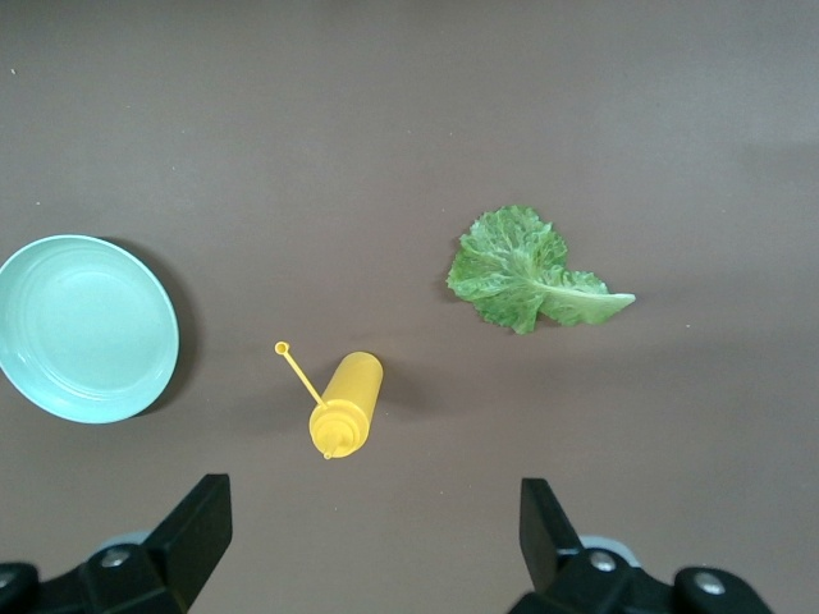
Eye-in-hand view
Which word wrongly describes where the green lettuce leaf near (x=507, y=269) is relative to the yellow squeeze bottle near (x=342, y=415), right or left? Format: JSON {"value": "left"}
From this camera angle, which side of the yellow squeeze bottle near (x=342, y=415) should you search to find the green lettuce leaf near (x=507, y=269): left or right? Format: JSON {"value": "right"}
